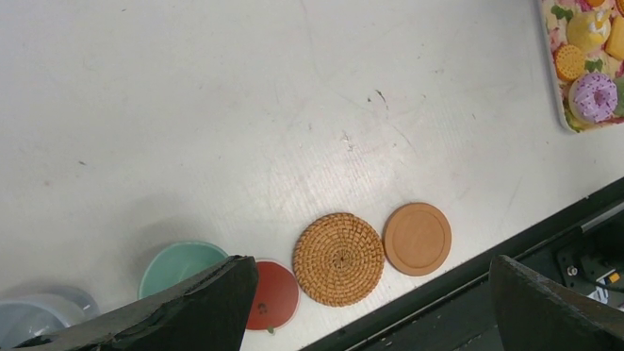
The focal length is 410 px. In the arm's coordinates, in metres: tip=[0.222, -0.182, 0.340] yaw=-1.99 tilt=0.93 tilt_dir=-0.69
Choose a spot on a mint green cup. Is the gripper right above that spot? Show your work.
Mint green cup: at (187, 257)
Spot straight below the gripper: (277, 231)
Error right in the picture ≈ -0.091 m
Error up in the picture ≈ -0.023 m
Picture right, in the arm's axes = (cos(yaw), sin(yaw)) = (cos(-1.99), sin(-1.99)) = (-0.407, -0.913)
Picture up, in the arm's axes = (-sin(yaw), cos(yaw)) = (0.913, -0.407)
Move = error right × picture right + error up × picture up = -0.091 × (-0.407, -0.913) + (-0.023) × (0.913, -0.407) = (0.016, 0.092) m
Target = tip + move = (0.222, -0.182) + (0.016, 0.092) = (0.238, -0.090) m
Length of the move = √(0.016² + 0.092²) = 0.093 m
Lined up (within 0.02 m)? 0.093 ≥ 0.02, so no
